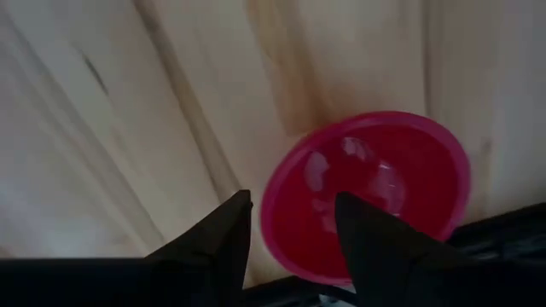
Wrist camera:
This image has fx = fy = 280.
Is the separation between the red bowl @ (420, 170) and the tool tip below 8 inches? Yes.
